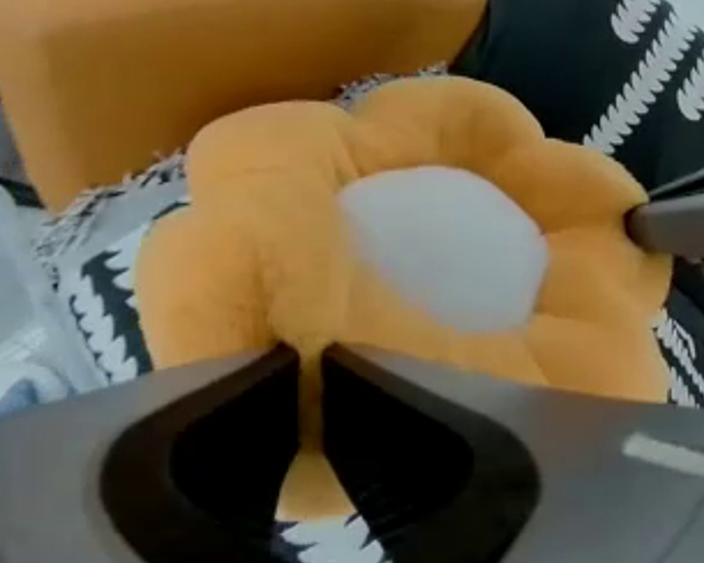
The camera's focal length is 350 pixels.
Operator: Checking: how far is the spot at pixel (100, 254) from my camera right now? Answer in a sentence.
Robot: From the lens, the spot at pixel (100, 254) is about 204 mm away.
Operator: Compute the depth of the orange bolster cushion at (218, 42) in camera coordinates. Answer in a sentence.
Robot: Along the camera's viewing axis, the orange bolster cushion at (218, 42) is 167 mm out.
